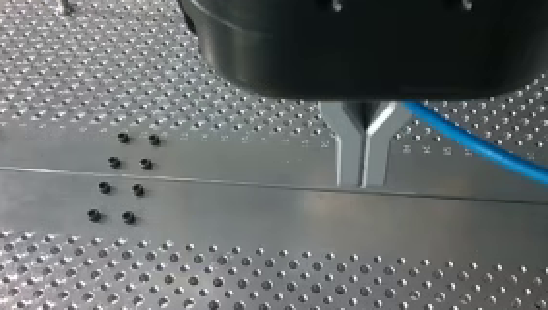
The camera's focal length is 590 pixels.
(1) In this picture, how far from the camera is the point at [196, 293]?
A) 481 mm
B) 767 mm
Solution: A
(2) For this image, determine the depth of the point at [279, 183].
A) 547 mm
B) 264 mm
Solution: A
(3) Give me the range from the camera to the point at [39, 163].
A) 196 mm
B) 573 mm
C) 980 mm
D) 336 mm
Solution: B
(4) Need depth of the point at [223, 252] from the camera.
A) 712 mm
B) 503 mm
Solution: B
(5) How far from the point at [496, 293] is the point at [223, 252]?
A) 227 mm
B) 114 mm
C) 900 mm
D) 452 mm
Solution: A
